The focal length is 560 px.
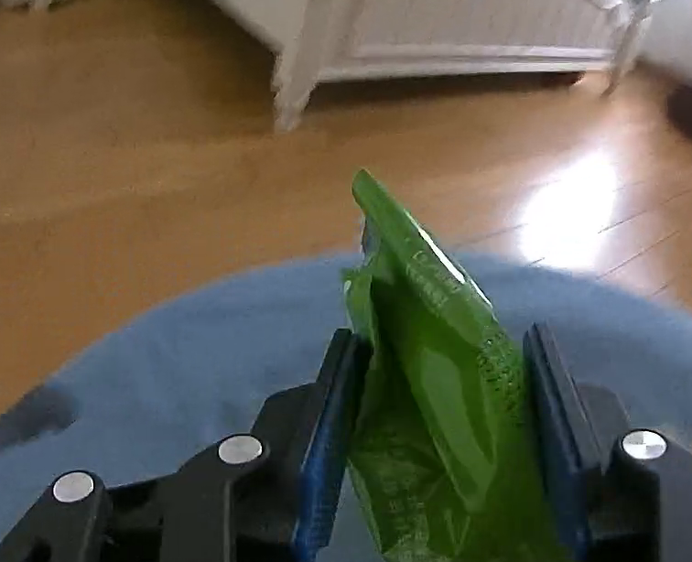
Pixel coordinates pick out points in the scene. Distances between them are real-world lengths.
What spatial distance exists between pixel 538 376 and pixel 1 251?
1.168 metres

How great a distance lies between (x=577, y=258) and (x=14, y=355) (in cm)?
129.5

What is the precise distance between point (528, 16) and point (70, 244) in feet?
5.496

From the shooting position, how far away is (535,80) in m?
2.367

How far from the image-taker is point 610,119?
220.4cm

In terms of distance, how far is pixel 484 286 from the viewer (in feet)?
1.077

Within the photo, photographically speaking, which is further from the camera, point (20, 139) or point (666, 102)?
point (666, 102)

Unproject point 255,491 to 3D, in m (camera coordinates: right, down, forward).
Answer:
(-0.014, 0.030, 0.076)

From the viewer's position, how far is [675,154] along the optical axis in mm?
2098

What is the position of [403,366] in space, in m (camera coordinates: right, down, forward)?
(0.011, 0.017, 0.111)

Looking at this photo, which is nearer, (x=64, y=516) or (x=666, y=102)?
(x=64, y=516)

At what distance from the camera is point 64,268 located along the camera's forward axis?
1006 mm

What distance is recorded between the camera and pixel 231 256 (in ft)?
3.724

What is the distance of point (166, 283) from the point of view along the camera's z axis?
3.415 ft

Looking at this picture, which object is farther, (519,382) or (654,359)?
(654,359)

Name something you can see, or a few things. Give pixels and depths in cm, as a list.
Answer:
- white bed (419,6): 148.4 cm
- round blue table (163,418): 21.5 cm
- long green plastic wrapper (456,418): 10.0 cm

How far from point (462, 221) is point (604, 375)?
3.675ft

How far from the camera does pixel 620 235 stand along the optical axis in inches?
58.84
